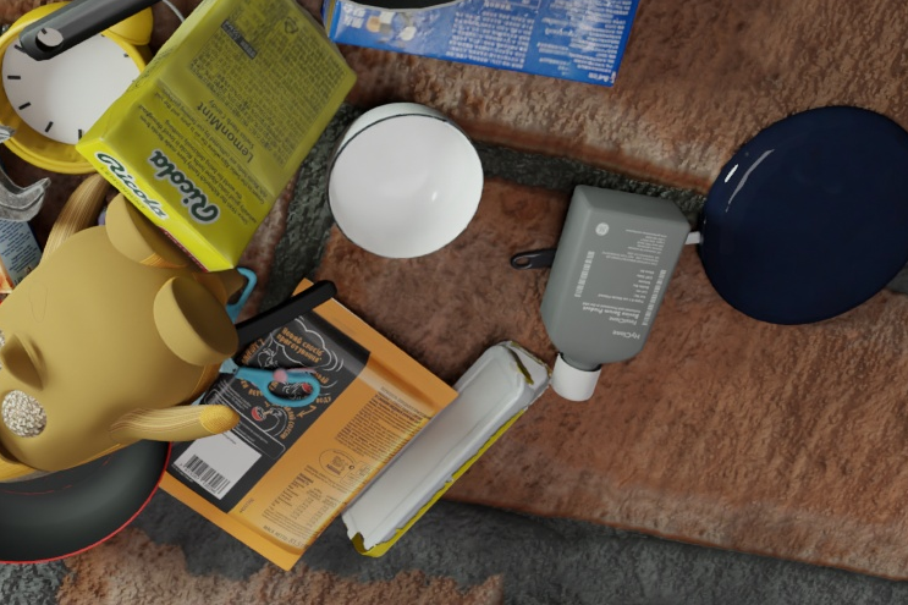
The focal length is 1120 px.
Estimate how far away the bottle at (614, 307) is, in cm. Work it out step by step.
Edge pixels: (636, 193), (573, 400)
Actual size ≈ 17.1 cm
Size in the image = √((636 - 573)² + (400 - 193)²) = 216 px
Depth = focal length × actual size / size in the image = 1120 × 17.1 / 216 = 88.7 cm
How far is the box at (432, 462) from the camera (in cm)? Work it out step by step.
Edge pixels: (532, 354), (350, 538)
Actual size ≈ 21.3 cm
Size in the image = √((532 - 350)² + (538 - 354)²) = 259 px
Depth = focal length × actual size / size in the image = 1120 × 21.3 / 259 = 92.1 cm
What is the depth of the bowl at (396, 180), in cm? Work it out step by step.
Edge pixels: (405, 102), (405, 259)
Actual size ≈ 11.4 cm
Size in the image = 259 - 102 = 157 px
Depth = focal length × actual size / size in the image = 1120 × 11.4 / 157 = 81.3 cm
